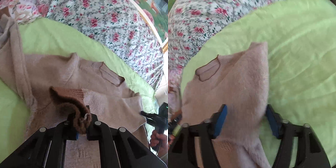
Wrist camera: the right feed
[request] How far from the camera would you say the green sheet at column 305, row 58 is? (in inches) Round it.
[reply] 4 inches
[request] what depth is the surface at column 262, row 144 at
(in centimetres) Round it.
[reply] 9 centimetres
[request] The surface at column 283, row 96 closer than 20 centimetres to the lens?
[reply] Yes
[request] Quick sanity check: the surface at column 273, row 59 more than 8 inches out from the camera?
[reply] No
